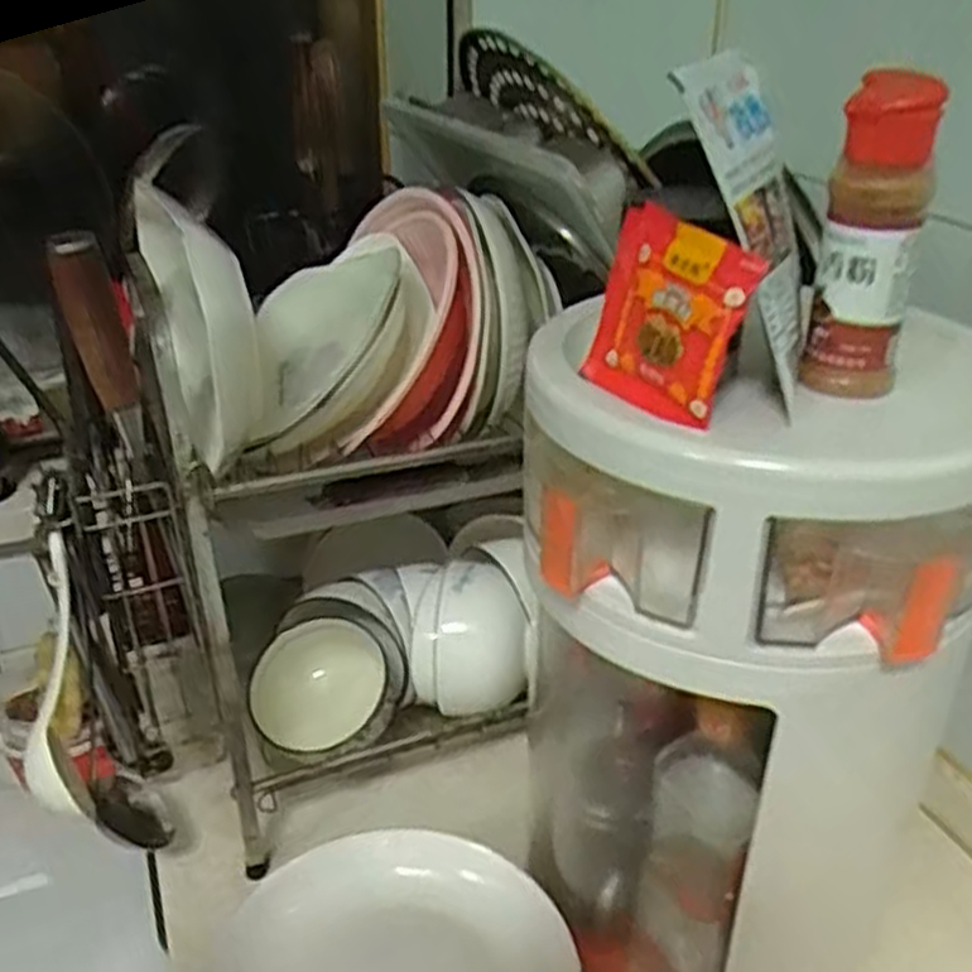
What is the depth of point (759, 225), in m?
0.403
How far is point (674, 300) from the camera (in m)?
0.402
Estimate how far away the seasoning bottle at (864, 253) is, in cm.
41.8
